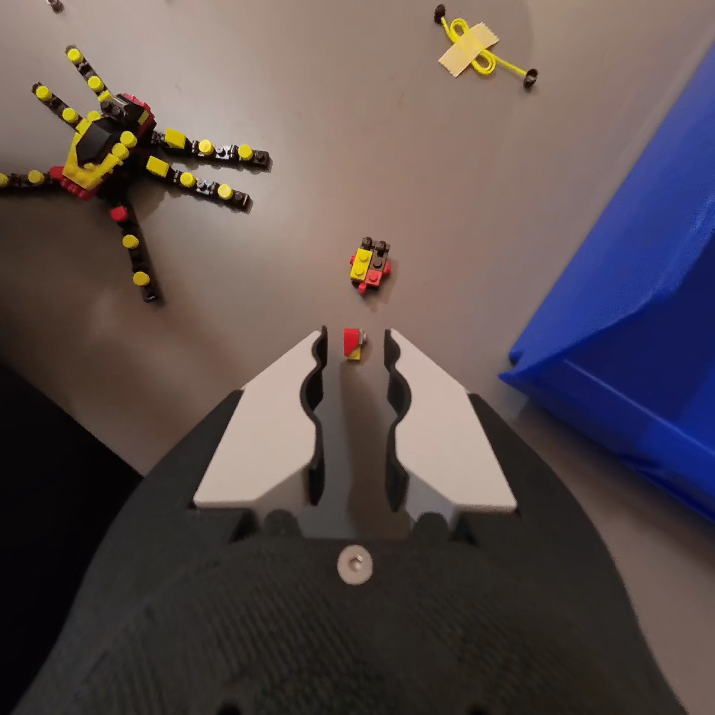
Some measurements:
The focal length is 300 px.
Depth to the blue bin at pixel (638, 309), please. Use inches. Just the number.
2.6
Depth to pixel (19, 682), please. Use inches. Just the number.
5.9
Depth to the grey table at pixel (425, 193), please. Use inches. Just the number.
6.9
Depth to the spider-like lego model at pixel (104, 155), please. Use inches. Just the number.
6.5
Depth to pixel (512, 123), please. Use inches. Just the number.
6.9
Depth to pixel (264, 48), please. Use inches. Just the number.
7.3
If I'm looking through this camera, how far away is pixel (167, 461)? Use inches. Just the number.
2.8
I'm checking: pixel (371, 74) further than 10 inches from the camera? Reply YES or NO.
NO
